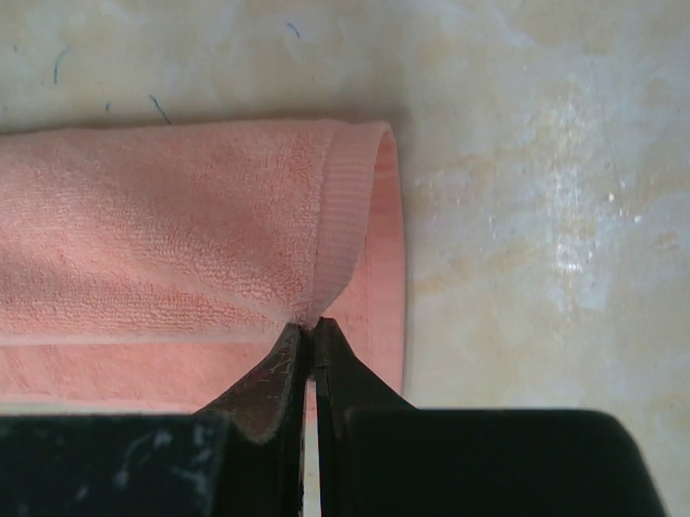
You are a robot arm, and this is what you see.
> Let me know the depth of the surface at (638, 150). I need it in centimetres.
16.3 centimetres.
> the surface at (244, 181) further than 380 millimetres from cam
No
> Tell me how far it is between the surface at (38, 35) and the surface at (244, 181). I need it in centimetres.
My estimate is 13.0 centimetres.
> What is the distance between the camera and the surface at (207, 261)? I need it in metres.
Maybe 0.145 metres.
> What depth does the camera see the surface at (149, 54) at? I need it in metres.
It's 0.188 metres away.
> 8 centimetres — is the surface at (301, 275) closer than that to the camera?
No
